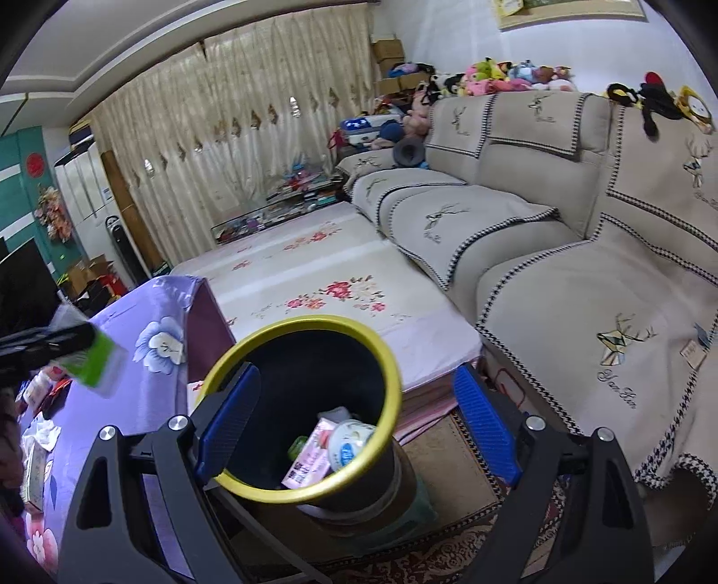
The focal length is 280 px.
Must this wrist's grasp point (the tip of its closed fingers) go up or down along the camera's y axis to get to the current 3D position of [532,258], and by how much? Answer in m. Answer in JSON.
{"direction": "up", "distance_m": 0.132}

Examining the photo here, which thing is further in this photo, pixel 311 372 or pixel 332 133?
pixel 332 133

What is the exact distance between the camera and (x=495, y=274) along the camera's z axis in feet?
2.272

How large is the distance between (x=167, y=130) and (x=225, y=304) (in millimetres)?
2081

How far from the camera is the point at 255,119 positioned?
2174mm

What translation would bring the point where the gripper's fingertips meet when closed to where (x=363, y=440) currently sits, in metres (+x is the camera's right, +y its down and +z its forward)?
(0.008, 0.152, 0.192)

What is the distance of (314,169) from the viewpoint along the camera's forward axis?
102.40 inches

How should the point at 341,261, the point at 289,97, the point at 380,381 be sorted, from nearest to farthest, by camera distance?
the point at 380,381
the point at 341,261
the point at 289,97

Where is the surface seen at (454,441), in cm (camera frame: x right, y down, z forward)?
(31.7, 47.6, 75.6)

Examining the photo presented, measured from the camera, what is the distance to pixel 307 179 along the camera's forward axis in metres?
2.438

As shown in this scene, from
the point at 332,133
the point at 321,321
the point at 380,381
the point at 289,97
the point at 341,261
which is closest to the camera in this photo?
the point at 380,381

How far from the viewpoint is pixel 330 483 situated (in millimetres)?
175

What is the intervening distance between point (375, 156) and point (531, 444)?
2.117m

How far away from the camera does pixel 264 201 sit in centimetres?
262.3

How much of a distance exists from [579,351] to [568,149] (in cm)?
85.4

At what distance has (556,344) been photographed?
467mm

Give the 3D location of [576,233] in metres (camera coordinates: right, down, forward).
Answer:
(0.864, -0.234, 0.806)

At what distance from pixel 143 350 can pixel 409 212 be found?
110.7 centimetres

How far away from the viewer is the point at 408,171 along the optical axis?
63.93 inches

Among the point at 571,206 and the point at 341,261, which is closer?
the point at 571,206

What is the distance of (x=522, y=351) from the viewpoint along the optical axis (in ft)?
1.813

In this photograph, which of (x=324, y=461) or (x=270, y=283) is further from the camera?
(x=270, y=283)

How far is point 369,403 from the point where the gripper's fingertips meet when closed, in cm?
25.9

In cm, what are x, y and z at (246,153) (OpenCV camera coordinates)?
(-110.0, -140.0, 235.5)

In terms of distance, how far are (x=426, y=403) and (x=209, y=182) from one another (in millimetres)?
2767

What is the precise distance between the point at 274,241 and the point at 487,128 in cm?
164.2

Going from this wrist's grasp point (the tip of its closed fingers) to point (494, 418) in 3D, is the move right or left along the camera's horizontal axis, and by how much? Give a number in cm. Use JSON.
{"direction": "right", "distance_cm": 4.4}
